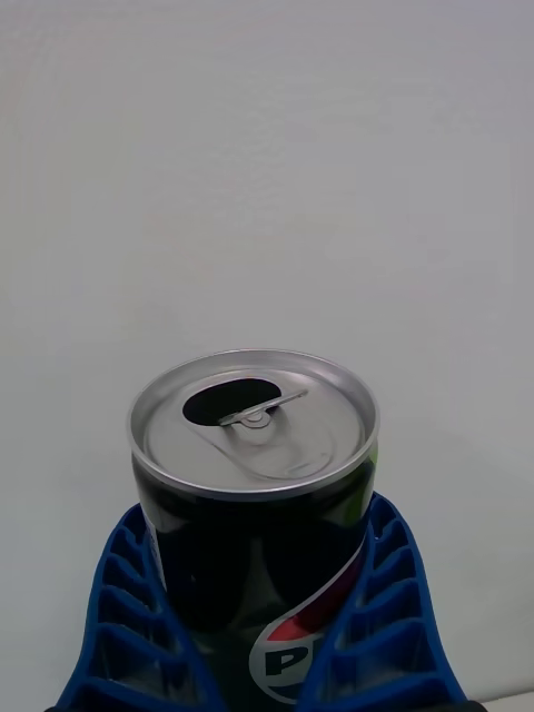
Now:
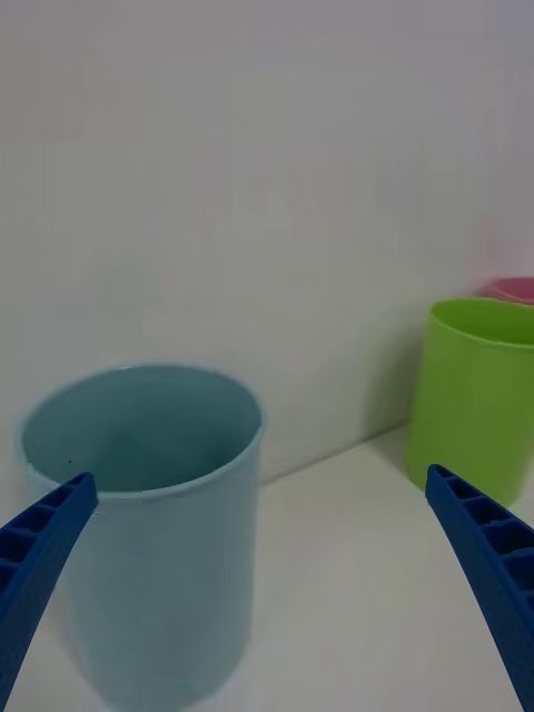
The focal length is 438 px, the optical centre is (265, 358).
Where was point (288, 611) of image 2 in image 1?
out of view
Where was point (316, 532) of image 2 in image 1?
out of view
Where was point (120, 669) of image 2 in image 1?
out of view
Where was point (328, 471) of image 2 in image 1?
out of view
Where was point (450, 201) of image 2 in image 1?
out of view
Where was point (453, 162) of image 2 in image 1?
out of view
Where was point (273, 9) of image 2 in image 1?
out of view
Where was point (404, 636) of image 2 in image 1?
out of view
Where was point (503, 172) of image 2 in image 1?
out of view
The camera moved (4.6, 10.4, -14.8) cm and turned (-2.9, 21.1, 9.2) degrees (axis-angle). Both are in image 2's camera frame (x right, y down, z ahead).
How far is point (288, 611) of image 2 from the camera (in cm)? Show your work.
Same point in image 1: out of view, so can't triangulate
Depth ≈ 40.5 cm
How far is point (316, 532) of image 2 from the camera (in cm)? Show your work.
Same point in image 1: out of view, so can't triangulate
Depth ≈ 48.9 cm
